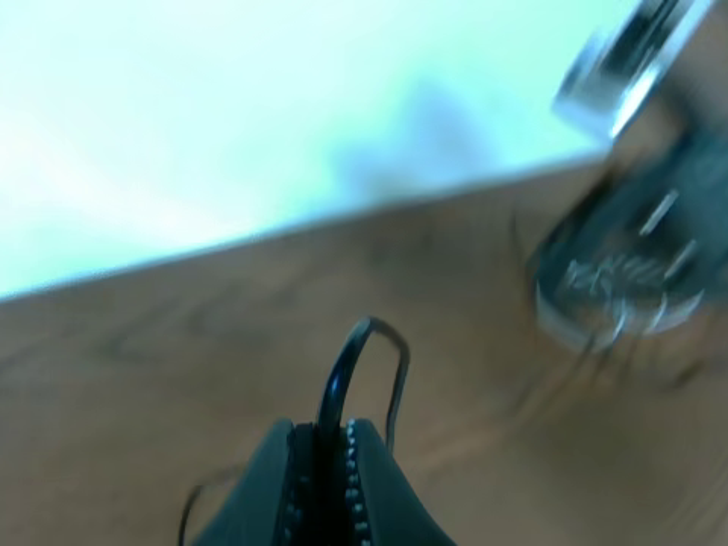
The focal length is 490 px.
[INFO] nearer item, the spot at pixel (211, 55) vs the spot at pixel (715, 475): the spot at pixel (211, 55)
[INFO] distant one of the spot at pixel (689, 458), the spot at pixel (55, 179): the spot at pixel (689, 458)
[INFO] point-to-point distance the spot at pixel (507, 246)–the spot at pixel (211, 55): 0.482 m
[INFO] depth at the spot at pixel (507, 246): 0.732 m
